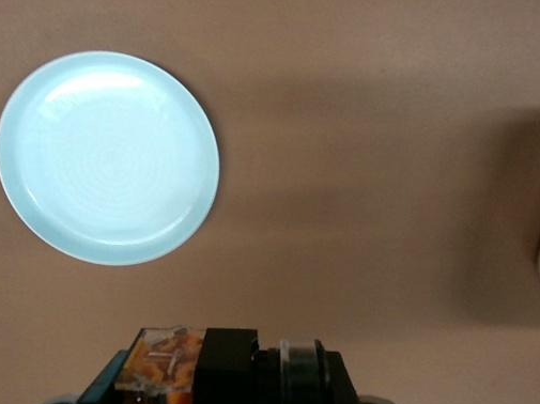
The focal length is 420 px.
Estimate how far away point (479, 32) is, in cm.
38.0
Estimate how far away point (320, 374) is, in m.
0.129
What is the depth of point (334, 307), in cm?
45.9
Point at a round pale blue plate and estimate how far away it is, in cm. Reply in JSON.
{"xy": [108, 157], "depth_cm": 36.7}
